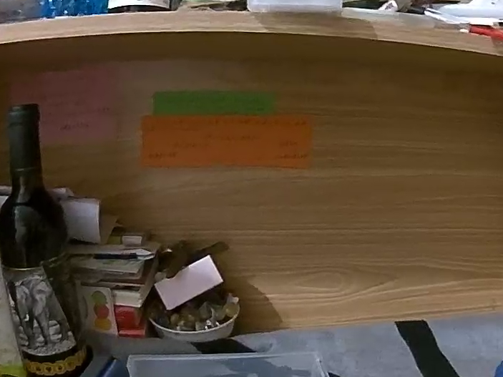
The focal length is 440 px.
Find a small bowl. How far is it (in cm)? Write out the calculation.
Location: (219, 332)
Edge pixels: (156, 332), (233, 329)
Apparent size = √((233 - 156)² + (332 - 329)²) = 77 px
True size ≈ 8.7 cm
Distance = focal length · true size / apparent size = 440 · 8.7 / 77 = 49.7 cm
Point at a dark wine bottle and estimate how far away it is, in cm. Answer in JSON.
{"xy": [32, 225], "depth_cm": 31.7}
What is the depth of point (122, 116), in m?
0.473
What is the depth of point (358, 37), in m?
0.291
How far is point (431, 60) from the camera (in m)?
0.398
